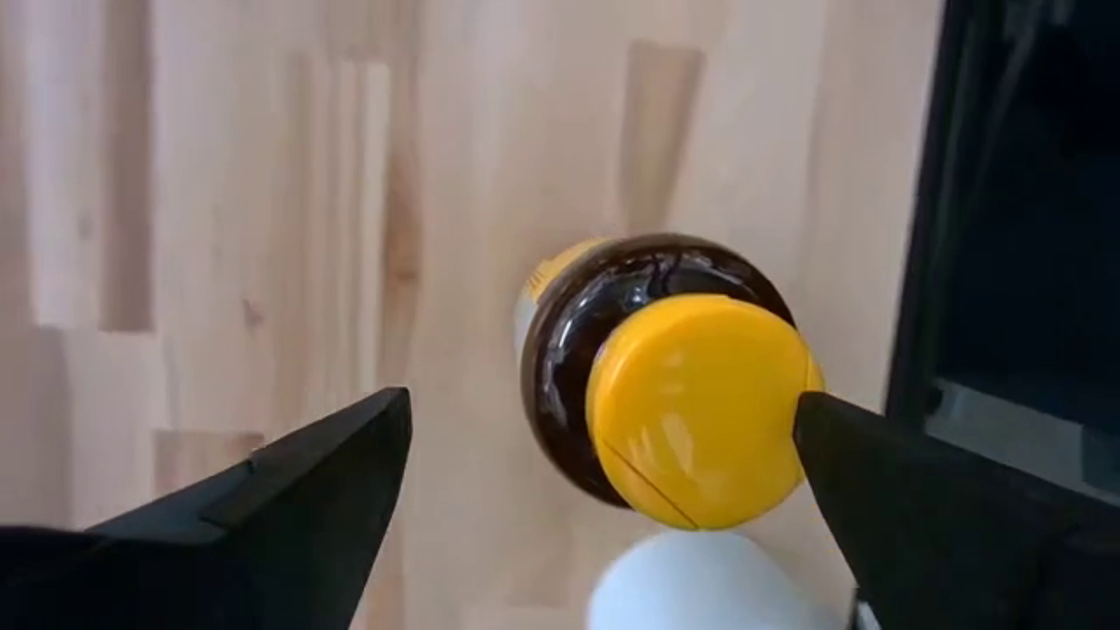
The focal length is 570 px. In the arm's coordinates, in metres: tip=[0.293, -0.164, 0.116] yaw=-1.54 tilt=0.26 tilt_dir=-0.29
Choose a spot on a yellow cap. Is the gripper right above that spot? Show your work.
Yellow cap: at (706, 368)
Where the gripper would land: (616, 418)
Offset right in the picture ≈ 0.015 m
Offset up in the picture ≈ 0.011 m
Picture right, in the arm's axes = (cos(yaw), sin(yaw)) = (cos(-1.54), sin(-1.54)) = (0.031, -1.000)
Picture up, in the arm's axes = (-sin(yaw), cos(yaw)) = (1.000, 0.031)
Move = offset right × picture right + offset up × picture up = 0.015 × (0.031, -1.000) + 0.011 × (1.000, 0.031) = (0.011, -0.015) m
Target = tip + move = (0.293, -0.164) + (0.011, -0.015) = (0.304, -0.179) m
Length of the move = √(0.011² + (-0.015)²) = 0.019 m
Lined up (within 0.02 m)? 0.019 < 0.02, so yes
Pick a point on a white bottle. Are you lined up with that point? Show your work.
White bottle: at (693, 580)
Where the gripper would land: (616, 418)
Offset right in the picture ≈ 0.059 m
Offset up in the picture ≈ -0.114 m
Picture right, in the arm's axes = (cos(yaw), sin(yaw)) = (cos(-1.54), sin(-1.54)) = (0.031, -1.000)
Picture up, in the arm's axes = (-sin(yaw), cos(yaw)) = (1.000, 0.031)
Move = offset right × picture right + offset up × picture up = 0.059 × (0.031, -1.000) + (-0.114) × (1.000, 0.031) = (-0.112, -0.063) m
Target = tip + move = (0.293, -0.164) + (-0.112, -0.063) = (0.181, -0.227) m
Length of the move = √((-0.112)² + (-0.063)²) = 0.129 m
Lined up (within 0.02 m)? 0.129 ≥ 0.02, so no
